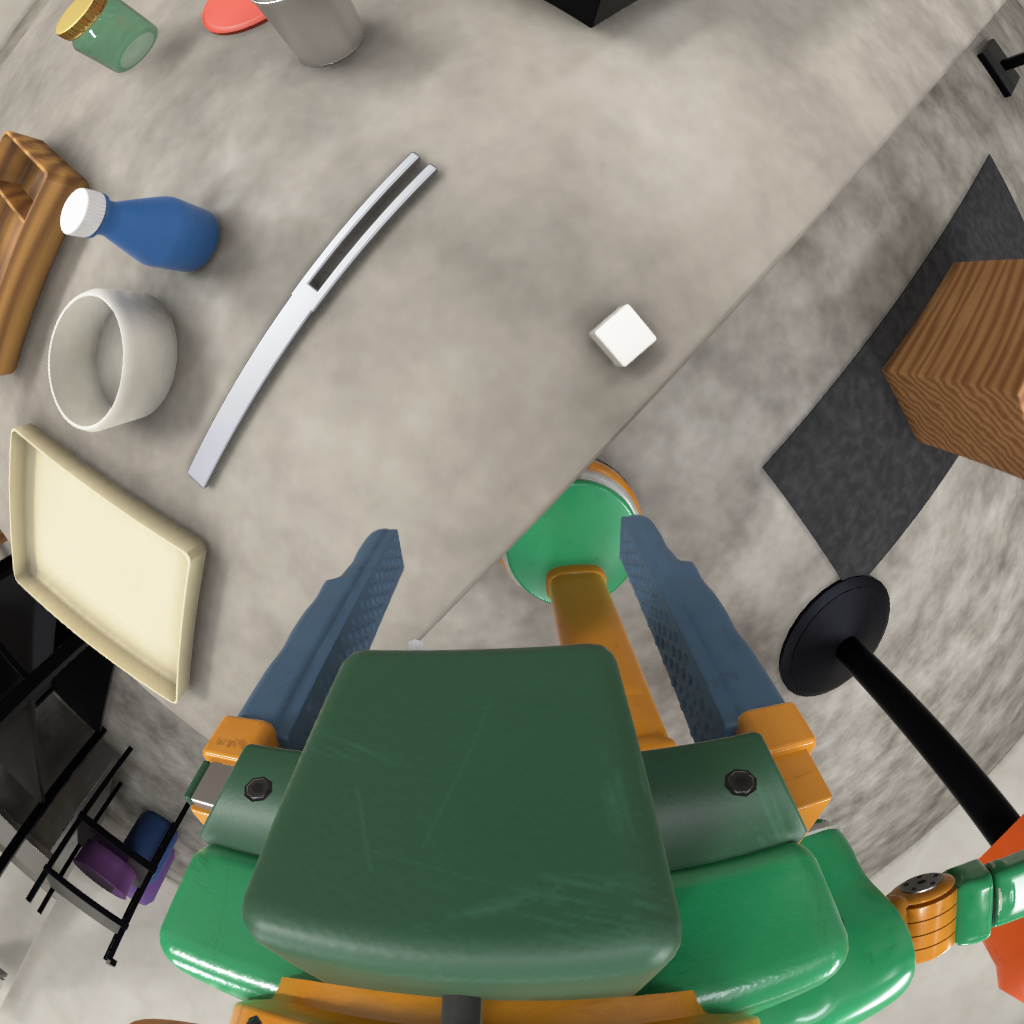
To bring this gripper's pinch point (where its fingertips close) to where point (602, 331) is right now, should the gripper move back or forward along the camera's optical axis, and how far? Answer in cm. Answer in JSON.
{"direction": "forward", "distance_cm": 10.0}

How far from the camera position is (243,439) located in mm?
307

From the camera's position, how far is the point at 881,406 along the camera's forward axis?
1227 millimetres

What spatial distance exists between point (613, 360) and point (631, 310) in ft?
0.12

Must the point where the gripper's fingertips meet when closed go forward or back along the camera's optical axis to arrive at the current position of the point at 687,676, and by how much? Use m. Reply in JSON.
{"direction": "back", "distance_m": 0.077}

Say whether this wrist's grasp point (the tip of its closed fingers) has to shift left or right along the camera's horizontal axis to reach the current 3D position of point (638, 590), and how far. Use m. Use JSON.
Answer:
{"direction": "right", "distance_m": 0.041}

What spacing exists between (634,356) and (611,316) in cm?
2.9

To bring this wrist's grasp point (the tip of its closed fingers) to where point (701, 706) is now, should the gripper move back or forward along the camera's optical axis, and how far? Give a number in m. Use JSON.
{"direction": "back", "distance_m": 0.086}

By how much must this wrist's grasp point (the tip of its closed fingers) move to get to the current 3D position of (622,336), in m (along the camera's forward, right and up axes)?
(0.101, 0.070, 0.121)

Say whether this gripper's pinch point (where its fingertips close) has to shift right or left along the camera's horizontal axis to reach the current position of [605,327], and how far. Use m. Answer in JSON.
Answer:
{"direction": "right", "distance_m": 0.059}

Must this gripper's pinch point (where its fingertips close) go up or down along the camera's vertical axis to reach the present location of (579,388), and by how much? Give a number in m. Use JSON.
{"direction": "up", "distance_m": 0.095}

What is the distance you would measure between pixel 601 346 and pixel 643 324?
0.03m

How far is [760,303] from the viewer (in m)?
1.14

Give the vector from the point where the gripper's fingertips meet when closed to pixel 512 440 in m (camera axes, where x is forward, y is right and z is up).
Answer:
(0.144, 0.001, 0.060)

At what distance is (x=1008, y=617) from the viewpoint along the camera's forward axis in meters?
1.63

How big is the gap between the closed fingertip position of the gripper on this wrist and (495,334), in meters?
0.18

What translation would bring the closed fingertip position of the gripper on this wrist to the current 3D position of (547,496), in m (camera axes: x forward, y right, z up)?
(0.158, 0.026, 0.022)

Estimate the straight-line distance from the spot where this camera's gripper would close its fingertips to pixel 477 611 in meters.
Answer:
1.33

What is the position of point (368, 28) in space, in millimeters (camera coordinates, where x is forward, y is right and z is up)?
(200, -109, 369)

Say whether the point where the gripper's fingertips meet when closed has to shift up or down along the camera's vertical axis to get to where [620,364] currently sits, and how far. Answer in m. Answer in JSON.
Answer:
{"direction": "up", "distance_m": 0.105}
